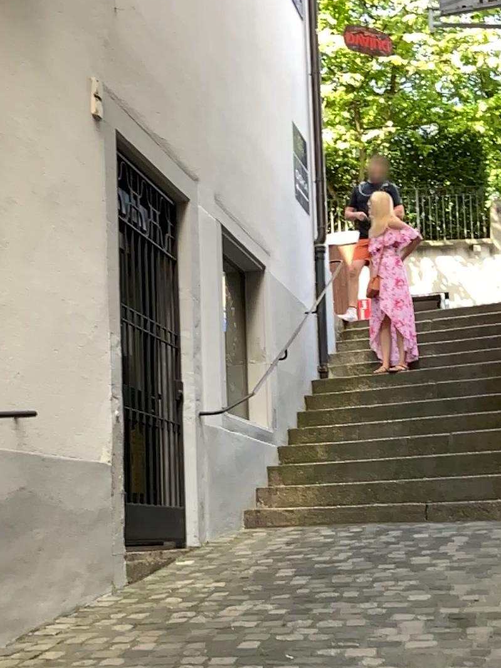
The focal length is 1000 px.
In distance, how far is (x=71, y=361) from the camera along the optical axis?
14.4 feet

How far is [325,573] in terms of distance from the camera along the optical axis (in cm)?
457

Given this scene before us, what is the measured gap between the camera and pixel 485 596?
12.2 feet

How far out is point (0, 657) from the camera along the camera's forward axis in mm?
3379

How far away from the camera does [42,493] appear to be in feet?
13.3

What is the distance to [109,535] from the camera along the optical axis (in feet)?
15.2

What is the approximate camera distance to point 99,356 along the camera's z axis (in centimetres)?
468

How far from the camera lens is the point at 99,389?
466 cm

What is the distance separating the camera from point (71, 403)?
14.3ft
